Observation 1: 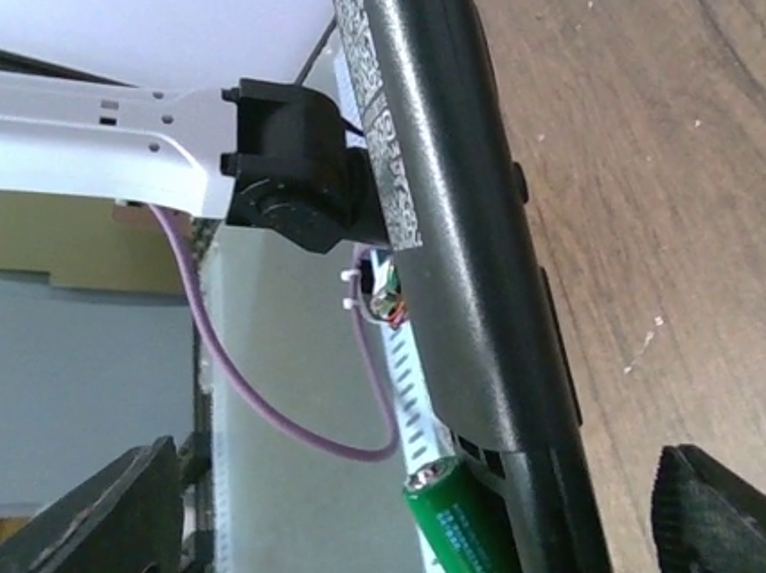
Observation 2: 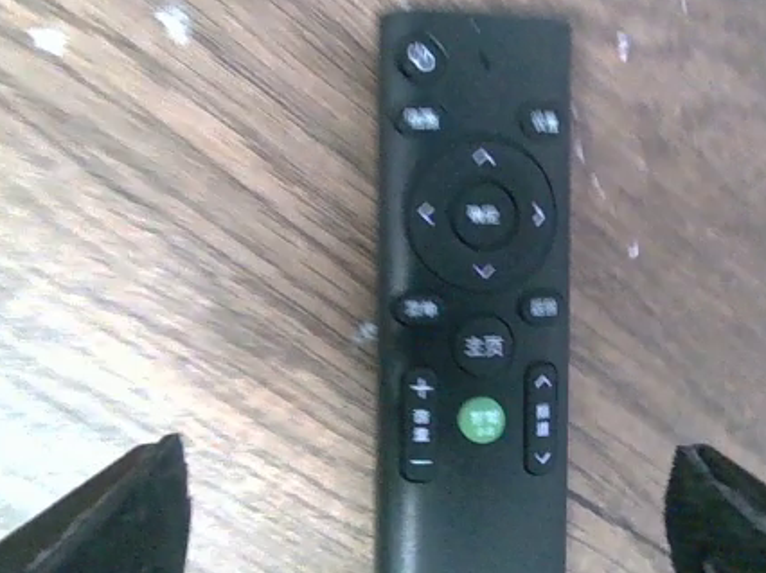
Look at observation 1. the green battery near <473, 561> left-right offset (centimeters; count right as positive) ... +0.4
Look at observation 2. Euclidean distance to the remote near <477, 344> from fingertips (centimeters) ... 4.2
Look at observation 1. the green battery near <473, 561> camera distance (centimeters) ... 10.0
